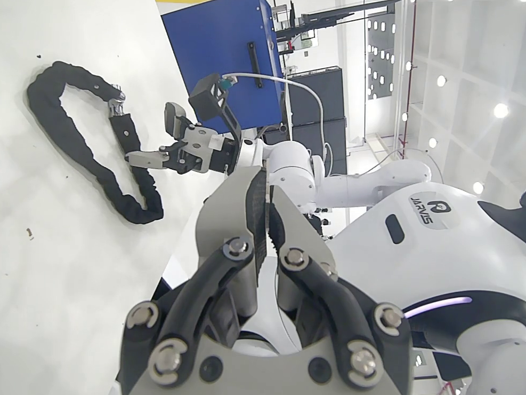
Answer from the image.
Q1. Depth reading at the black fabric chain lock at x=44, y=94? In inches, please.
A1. 10

